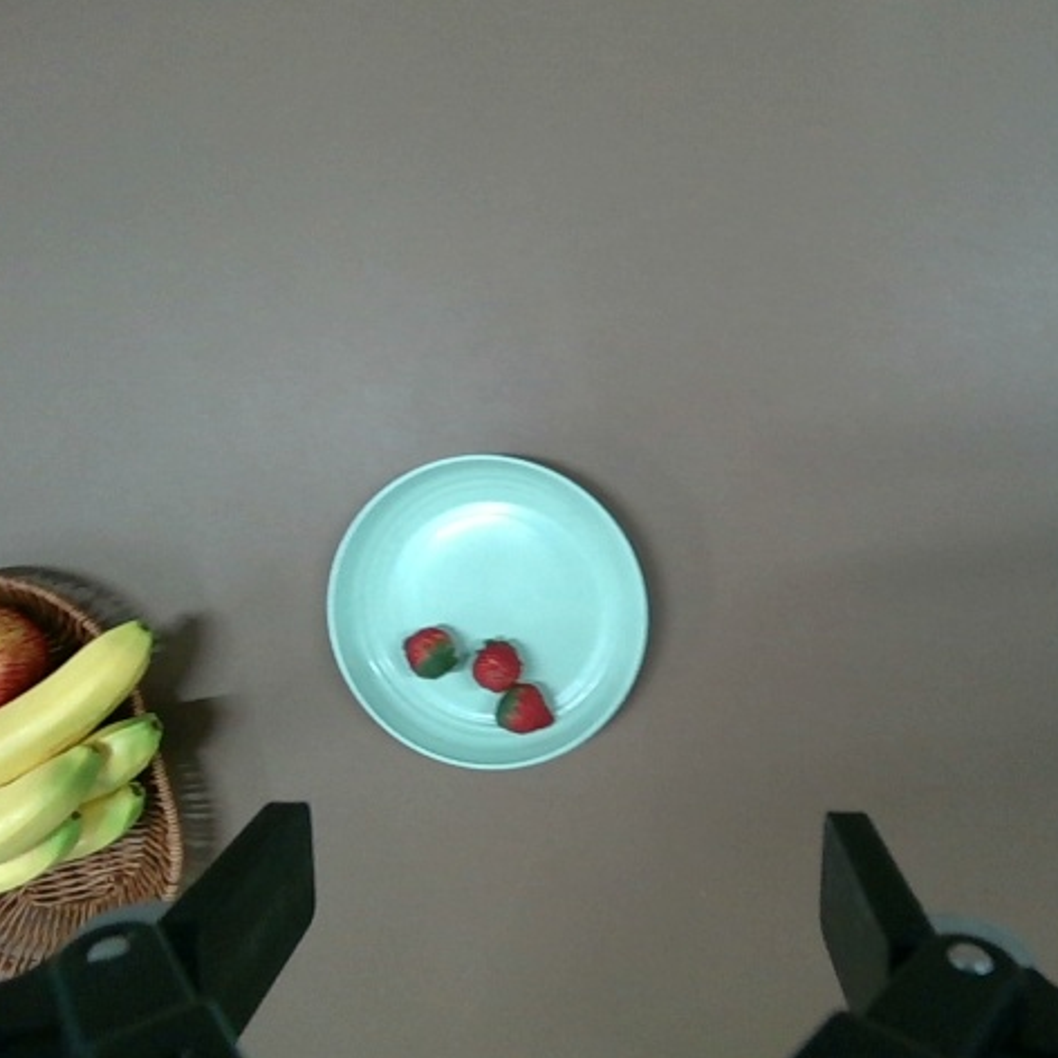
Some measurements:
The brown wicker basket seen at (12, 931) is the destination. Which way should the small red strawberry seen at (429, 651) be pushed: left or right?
left

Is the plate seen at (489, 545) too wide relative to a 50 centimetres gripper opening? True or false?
false

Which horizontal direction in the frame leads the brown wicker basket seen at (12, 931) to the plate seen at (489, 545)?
right

